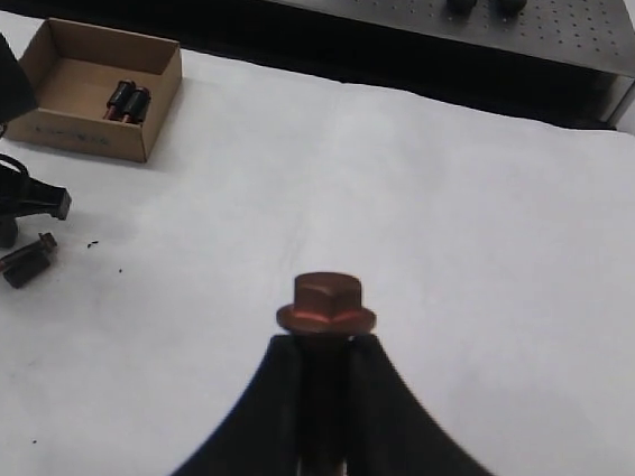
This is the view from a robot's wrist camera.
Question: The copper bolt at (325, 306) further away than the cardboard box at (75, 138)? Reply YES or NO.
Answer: NO

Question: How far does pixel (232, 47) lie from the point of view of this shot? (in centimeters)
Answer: The camera is 72.3 cm from pixel (232, 47).

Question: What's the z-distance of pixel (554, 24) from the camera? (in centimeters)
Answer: Estimated at 71.6 cm.

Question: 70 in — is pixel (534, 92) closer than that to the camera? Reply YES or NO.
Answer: YES

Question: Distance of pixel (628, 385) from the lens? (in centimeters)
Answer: Roughly 48.8 cm.

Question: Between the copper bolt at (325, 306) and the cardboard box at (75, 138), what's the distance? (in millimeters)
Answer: About 523 mm, straight-line.

